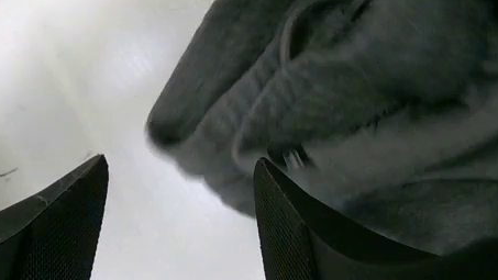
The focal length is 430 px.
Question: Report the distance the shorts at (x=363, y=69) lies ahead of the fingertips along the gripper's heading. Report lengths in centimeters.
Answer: 5.6 centimeters

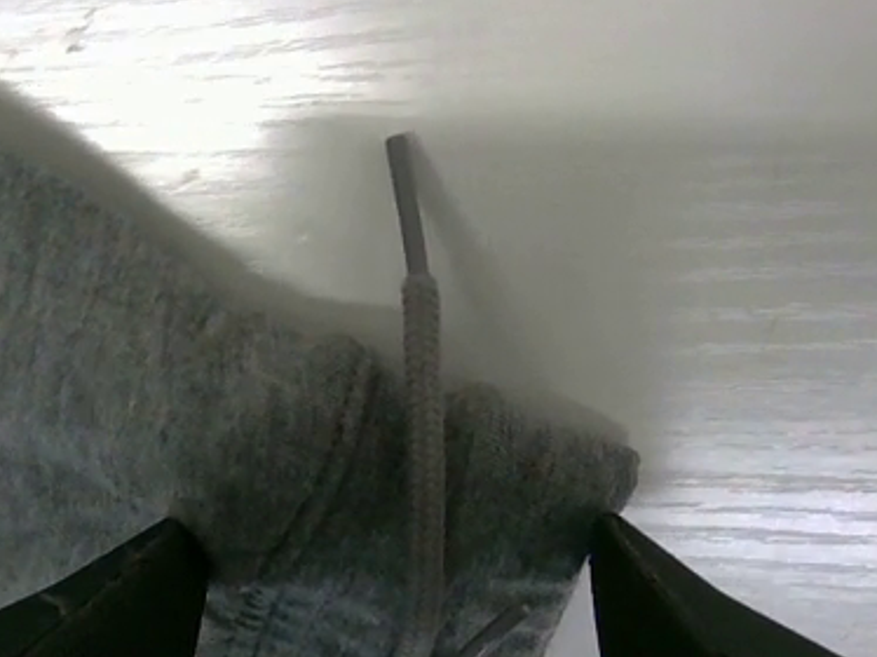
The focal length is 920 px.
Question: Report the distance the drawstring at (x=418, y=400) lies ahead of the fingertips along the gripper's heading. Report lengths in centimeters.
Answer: 1.2 centimeters

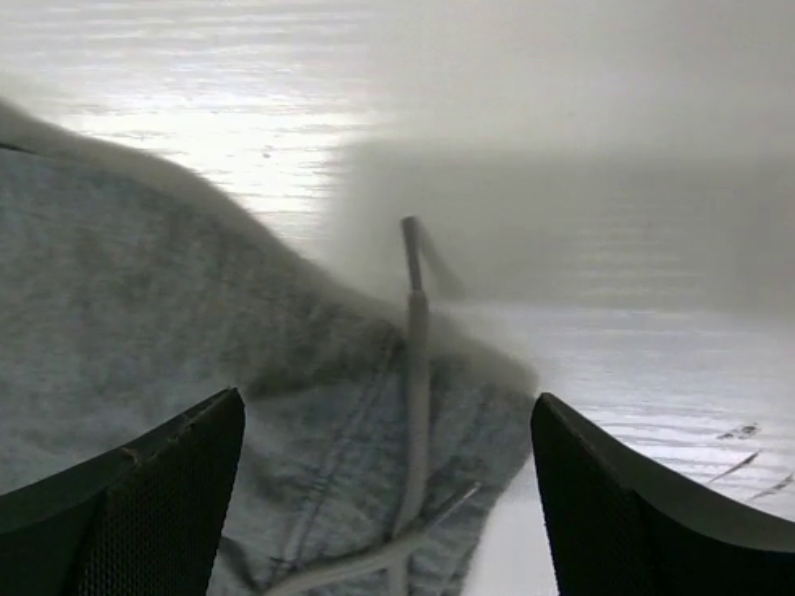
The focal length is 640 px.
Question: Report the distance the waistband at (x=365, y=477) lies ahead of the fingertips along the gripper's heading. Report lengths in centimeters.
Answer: 1.0 centimeters

